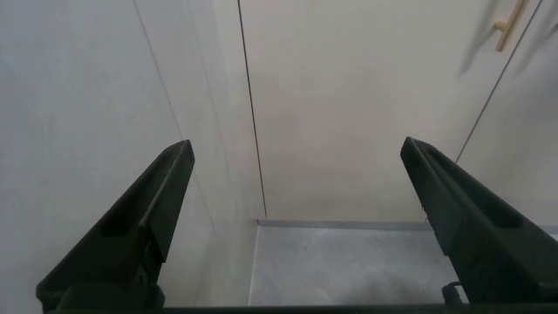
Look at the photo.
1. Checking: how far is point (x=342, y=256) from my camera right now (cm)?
The camera is 73.3 cm from point (x=342, y=256).
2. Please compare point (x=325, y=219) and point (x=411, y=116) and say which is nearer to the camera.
I'd say point (x=411, y=116).
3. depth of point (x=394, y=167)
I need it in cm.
Somewhere near 60.7 cm.
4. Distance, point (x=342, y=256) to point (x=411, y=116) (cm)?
Approximately 40.1 cm.
